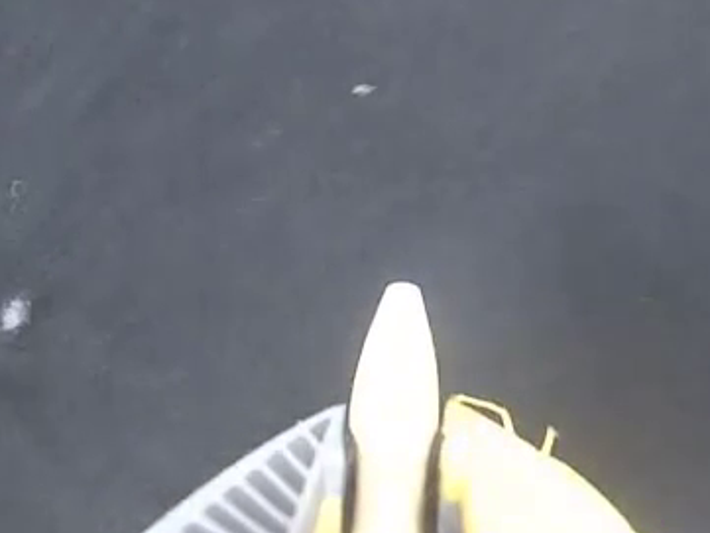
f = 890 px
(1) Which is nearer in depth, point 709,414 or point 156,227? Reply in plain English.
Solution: Of point 709,414 and point 156,227, the lower depth value goes to point 156,227.
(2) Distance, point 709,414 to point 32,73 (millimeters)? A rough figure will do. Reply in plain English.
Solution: Point 709,414 and point 32,73 are 198 mm apart.
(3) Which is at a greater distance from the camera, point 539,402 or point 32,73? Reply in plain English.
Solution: Between point 32,73 and point 539,402, the one that lies farther from the camera is point 539,402.
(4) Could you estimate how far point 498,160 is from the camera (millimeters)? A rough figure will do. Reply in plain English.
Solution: Seen from the camera, point 498,160 lies at a depth of 221 mm.
